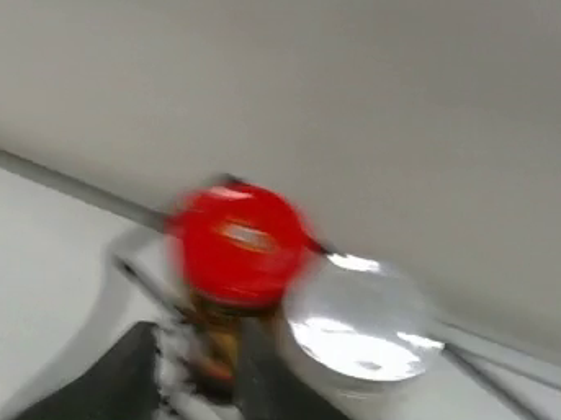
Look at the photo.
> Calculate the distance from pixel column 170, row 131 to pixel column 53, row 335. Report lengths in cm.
20.7 centimetres
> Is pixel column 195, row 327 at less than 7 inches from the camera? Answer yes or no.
No
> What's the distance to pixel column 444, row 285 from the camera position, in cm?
57.7 centimetres
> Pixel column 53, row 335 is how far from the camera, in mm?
546 millimetres
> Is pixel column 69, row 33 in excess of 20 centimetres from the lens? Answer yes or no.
Yes
